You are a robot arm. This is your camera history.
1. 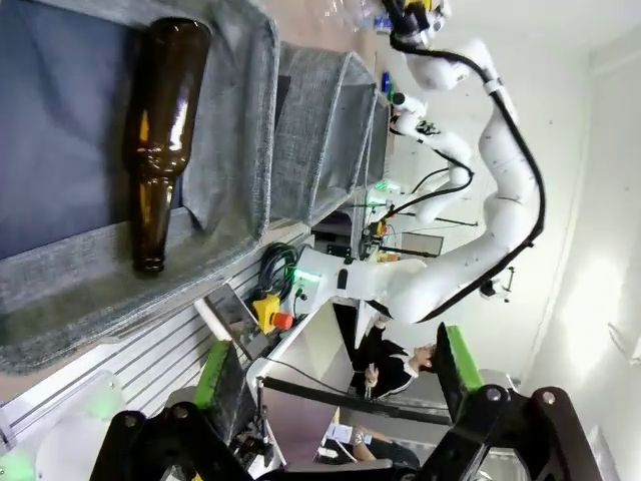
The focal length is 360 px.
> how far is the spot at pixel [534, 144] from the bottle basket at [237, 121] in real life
3.332m
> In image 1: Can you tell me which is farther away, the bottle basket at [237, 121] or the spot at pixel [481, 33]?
The spot at pixel [481, 33]
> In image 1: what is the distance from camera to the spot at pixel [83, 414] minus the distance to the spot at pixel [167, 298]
0.148m
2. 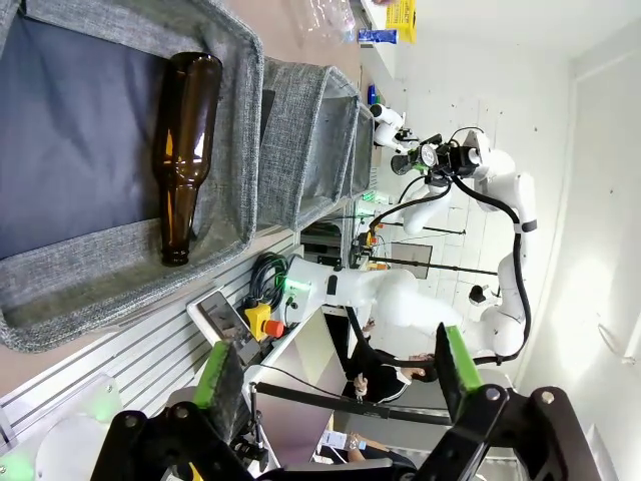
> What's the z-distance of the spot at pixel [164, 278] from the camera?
0.249m
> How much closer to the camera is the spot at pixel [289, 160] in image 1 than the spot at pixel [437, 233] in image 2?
3.003m
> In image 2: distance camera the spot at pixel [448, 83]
2.975m
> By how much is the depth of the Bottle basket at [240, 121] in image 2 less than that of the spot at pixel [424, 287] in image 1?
0.546m
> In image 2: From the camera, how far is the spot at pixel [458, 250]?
3.395m
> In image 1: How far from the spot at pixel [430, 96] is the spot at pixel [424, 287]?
2.685m
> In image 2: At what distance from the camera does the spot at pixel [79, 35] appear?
0.187m
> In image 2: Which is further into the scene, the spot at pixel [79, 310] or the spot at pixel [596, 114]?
The spot at pixel [596, 114]
